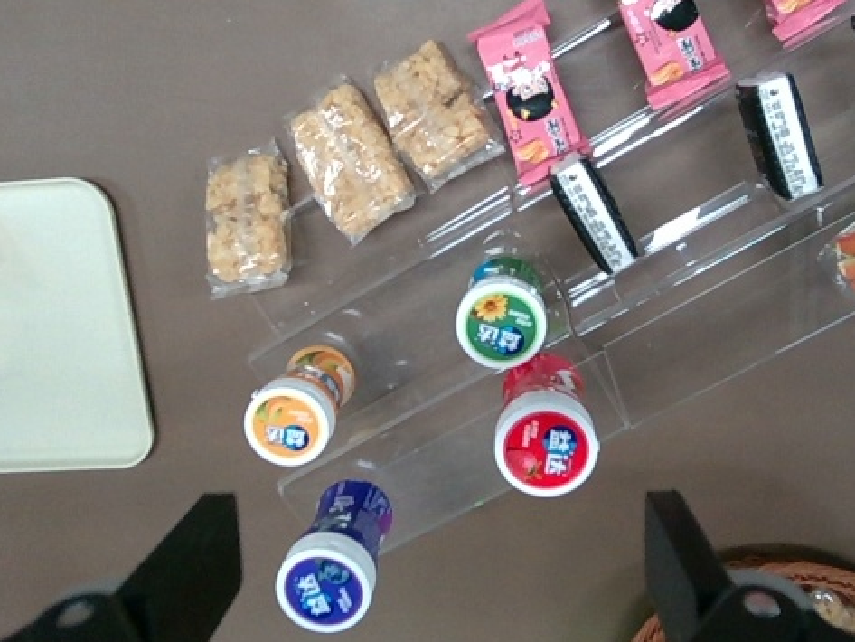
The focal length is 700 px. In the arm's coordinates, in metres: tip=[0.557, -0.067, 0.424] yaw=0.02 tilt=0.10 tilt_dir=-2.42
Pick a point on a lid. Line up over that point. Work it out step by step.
Lid: pixel (326, 579)
Going straight down, the gripper lands at: (523, 224)
Error right in the image ≈ -0.104 m
Error up in the image ≈ -0.167 m
Image right, in the arm's axes = (cos(yaw), sin(yaw)) = (cos(0.02), sin(0.02)) = (1.000, 0.020)
Image up, in the arm's axes = (-sin(yaw), cos(yaw)) = (-0.020, 1.000)
Move = error right · image right + error up · image up = -0.104 · (1.000, 0.020) + (-0.167) · (-0.020, 1.000) = (-0.101, -0.169) m
Goal = tip + move = (0.557, -0.067) + (-0.101, -0.169) = (0.456, -0.236) m
Distance to move = √((-0.101)² + (-0.169)²) = 0.197 m
Lined up to begin with (within 0.02 m)? 0.197 ≥ 0.02, so no
